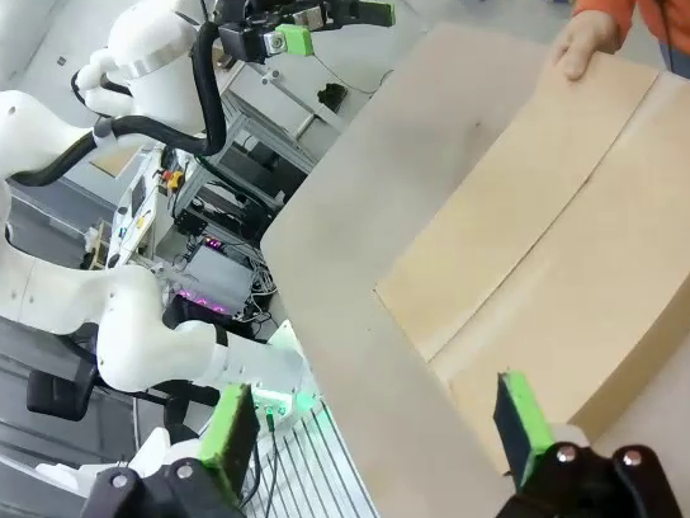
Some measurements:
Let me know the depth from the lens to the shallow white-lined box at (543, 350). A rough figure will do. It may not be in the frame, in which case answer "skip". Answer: skip
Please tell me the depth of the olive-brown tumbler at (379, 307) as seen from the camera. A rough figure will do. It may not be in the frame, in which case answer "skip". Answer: skip
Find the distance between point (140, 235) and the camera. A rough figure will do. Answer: 1.96 m
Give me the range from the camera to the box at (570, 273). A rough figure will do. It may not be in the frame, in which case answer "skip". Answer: 0.32 m
